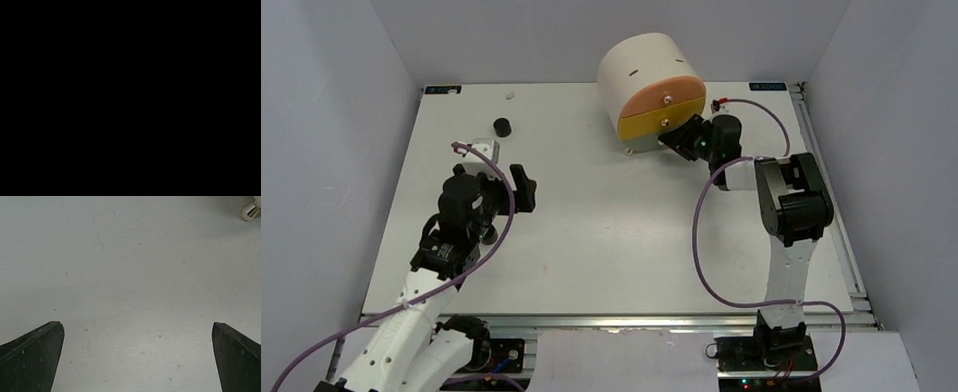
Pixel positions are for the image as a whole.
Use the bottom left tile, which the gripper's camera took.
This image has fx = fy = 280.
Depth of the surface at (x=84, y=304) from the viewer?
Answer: approximately 36.0 cm
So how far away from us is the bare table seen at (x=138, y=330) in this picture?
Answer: approximately 35.6 cm
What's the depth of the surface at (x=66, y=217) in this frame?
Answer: approximately 40.2 cm
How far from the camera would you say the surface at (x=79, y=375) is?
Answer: approximately 32.8 cm
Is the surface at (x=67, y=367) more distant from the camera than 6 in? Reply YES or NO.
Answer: YES
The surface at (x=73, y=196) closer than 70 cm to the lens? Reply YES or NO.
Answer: YES
